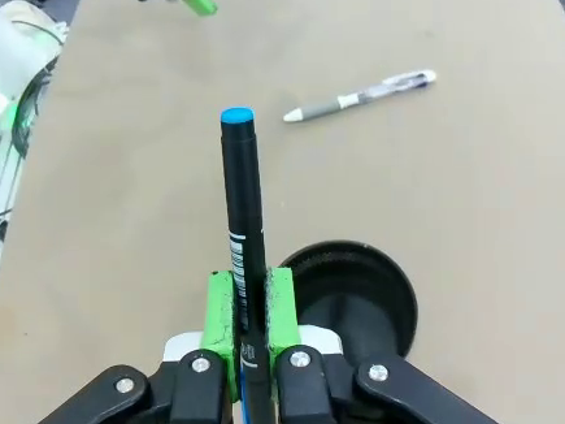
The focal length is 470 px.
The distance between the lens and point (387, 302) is 24.9 cm.
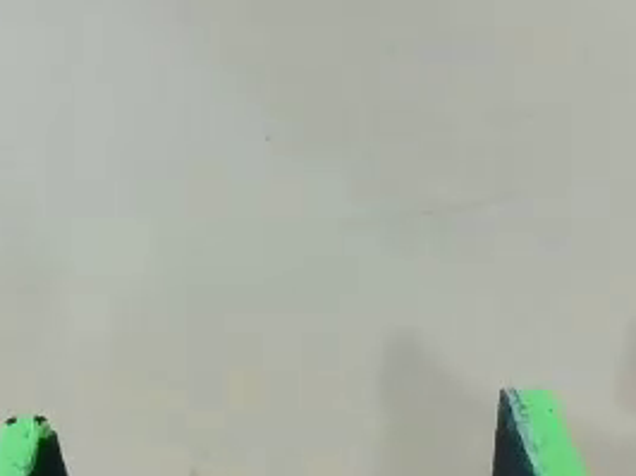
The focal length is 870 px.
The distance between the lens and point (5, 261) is 33.8 cm.
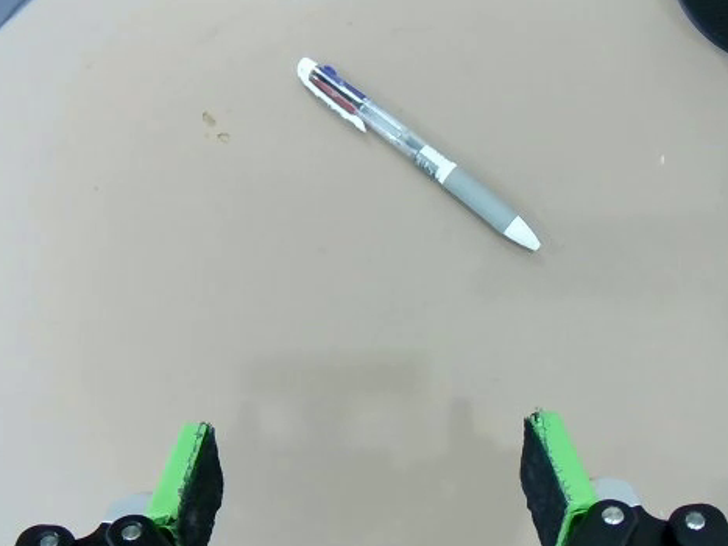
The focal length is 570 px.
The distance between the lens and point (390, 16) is 26.4 cm.
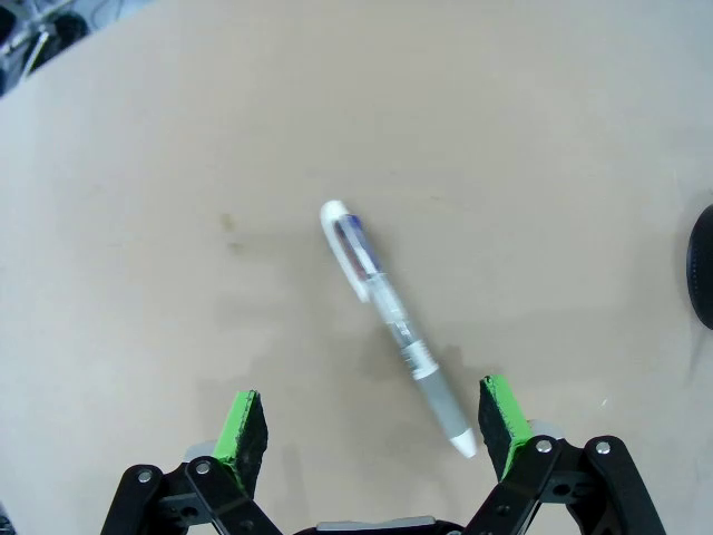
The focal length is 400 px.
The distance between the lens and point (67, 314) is 20.2 cm.
